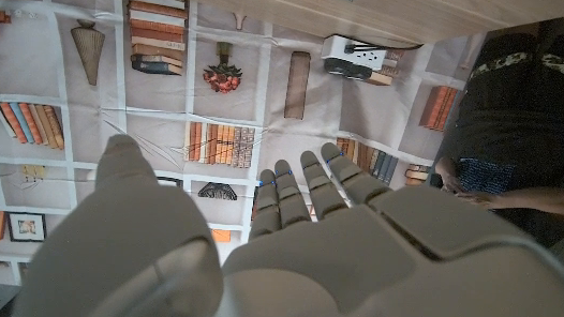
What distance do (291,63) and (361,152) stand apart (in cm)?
31.1

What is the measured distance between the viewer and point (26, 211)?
2.083ft

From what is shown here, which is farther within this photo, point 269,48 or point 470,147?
point 470,147

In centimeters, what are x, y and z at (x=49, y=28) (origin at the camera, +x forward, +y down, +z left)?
(52.8, -28.3, 54.9)

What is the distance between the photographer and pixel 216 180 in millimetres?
671

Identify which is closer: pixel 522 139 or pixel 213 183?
pixel 213 183

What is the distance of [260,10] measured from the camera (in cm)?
51.8

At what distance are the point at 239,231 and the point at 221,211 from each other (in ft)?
0.274

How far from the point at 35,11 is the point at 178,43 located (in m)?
0.321

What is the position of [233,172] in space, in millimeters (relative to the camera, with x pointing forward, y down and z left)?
(673, 38, 142)

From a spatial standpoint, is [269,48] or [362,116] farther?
[362,116]

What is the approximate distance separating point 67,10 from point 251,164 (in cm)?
54.8

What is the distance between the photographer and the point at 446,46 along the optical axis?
0.615 meters

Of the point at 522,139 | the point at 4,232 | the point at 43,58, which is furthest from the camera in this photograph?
the point at 522,139

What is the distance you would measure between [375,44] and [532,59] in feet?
2.912

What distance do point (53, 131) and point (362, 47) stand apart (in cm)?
81.1

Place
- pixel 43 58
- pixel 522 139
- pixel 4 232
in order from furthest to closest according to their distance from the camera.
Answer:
pixel 522 139 > pixel 4 232 > pixel 43 58

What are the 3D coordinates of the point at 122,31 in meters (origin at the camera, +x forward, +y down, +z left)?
(0.550, -0.280, 0.383)

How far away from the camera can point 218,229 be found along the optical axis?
712mm

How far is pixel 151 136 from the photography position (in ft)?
2.030

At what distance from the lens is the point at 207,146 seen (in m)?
0.644

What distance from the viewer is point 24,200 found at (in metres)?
0.626

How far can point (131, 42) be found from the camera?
0.557 metres
